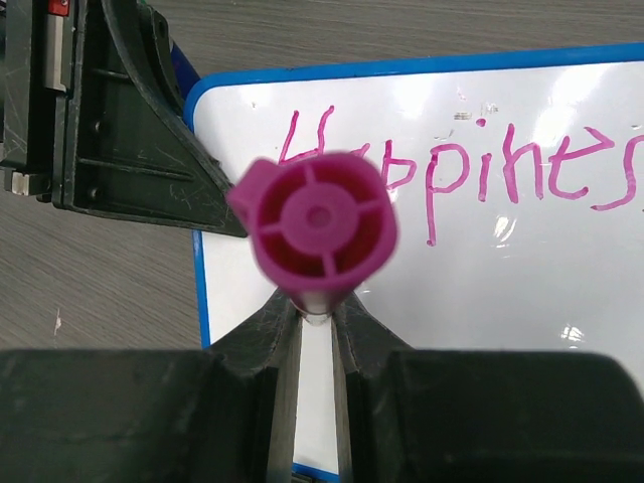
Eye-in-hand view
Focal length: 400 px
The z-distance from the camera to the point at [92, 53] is 16 cm.
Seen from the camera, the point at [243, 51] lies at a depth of 40 cm.
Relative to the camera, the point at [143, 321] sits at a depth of 31 cm.
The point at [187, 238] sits 33 cm from the camera.
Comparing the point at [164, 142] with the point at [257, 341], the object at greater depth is the point at [164, 142].
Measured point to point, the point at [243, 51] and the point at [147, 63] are 25 cm apart.
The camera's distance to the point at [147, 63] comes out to 18 cm.
